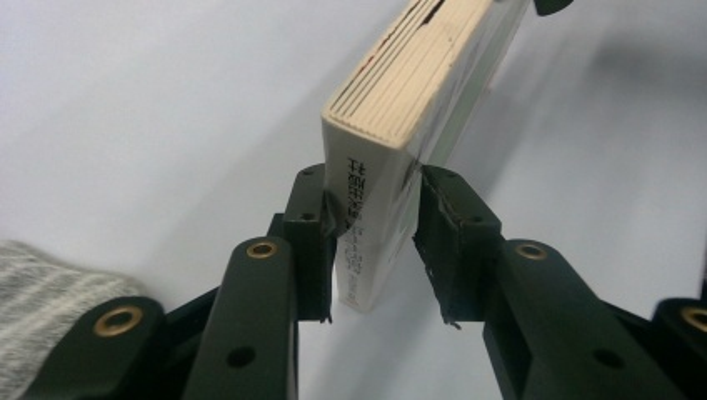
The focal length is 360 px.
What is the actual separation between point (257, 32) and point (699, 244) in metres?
0.302

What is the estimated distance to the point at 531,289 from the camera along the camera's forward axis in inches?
2.50

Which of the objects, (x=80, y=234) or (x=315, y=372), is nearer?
(x=315, y=372)

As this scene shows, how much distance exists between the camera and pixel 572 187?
21.2 cm

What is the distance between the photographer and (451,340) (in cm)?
16.9

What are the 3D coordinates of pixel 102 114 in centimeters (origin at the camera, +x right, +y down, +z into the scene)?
(-15.0, -5.2, 21.5)

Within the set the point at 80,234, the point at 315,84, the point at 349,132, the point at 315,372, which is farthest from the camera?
the point at 315,84

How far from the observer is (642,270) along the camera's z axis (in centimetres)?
19.1

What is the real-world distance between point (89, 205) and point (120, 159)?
0.030 m

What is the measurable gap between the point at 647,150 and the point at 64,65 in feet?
1.236

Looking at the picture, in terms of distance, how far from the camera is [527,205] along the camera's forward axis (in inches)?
8.06

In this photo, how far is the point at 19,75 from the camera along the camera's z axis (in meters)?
0.224

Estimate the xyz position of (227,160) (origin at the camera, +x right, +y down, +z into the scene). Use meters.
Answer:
(-0.072, -0.022, 0.206)

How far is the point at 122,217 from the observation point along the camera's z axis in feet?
0.612

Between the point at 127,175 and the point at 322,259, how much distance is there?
16.8 cm

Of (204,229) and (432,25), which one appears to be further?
(204,229)

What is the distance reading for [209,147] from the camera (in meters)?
0.209
